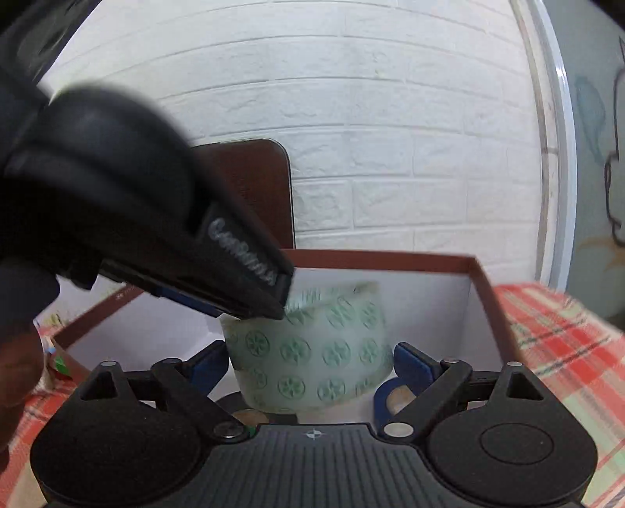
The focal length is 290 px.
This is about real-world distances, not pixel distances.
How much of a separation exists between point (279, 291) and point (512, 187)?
0.493m

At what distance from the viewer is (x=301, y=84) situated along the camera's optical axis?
0.329 metres

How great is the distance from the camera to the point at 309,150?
0.359 metres

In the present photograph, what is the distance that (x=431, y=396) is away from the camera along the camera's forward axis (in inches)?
2.71

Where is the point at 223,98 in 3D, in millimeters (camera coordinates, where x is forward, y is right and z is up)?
(323, -126, 237)

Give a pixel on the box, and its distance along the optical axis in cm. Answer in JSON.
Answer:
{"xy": [390, 259], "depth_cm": 22.4}

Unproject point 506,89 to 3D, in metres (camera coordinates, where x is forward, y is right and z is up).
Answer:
(0.346, 0.334, 0.323)

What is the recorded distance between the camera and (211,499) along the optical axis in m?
0.035

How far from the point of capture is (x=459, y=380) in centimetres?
7.5

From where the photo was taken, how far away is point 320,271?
243 millimetres

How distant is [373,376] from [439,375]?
1.17 inches

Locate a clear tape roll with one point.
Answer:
(312, 351)

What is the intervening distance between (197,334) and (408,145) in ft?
1.211

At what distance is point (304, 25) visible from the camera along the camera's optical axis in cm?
29.8

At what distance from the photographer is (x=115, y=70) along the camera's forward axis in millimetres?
279

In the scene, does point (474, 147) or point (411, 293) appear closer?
point (411, 293)

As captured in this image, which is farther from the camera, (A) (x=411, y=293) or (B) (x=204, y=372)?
(A) (x=411, y=293)

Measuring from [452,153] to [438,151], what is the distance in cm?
2.6

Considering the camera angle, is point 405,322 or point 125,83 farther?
point 125,83
